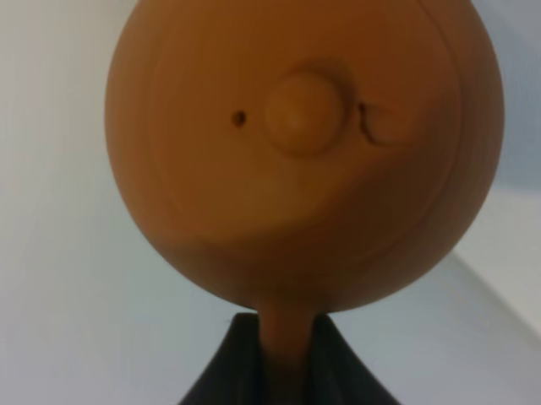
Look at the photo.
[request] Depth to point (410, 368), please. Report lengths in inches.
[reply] It's roughly 13.1 inches from the lens.
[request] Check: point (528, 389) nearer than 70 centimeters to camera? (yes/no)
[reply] Yes
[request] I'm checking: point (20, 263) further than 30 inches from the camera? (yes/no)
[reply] No
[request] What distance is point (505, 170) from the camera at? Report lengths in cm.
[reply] The camera is 21.5 centimeters from point (505, 170).
